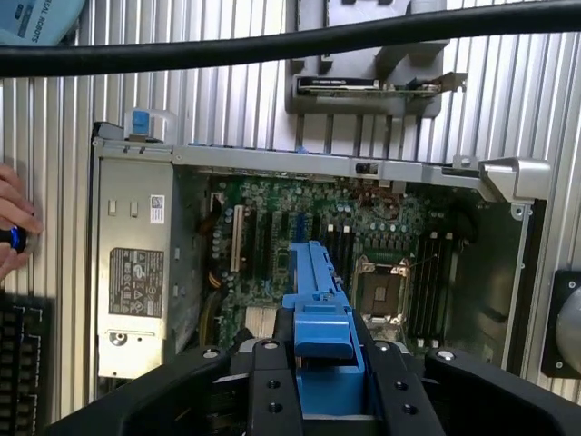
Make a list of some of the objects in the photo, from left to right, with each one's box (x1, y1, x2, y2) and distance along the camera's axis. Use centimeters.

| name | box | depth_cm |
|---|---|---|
| green motherboard | [201, 176, 481, 347] | 48.1 |
| black RAM module | [262, 212, 273, 281] | 47.7 |
| black RAM module | [324, 225, 337, 265] | 47.7 |
| black RAM module | [331, 225, 343, 273] | 47.6 |
| black RAM module | [342, 228, 355, 289] | 48.1 |

